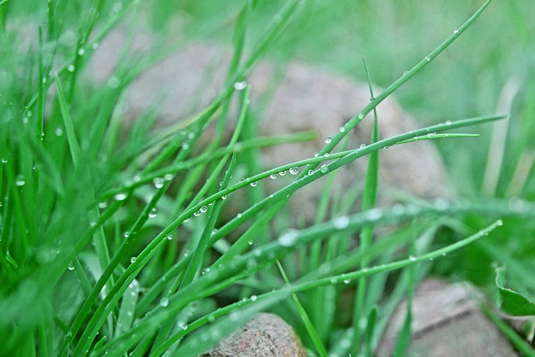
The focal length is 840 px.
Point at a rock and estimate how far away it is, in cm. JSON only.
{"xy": [285, 116], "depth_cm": 49.3}
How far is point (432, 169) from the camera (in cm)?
49.5
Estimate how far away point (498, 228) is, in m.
0.462
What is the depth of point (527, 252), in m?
0.455
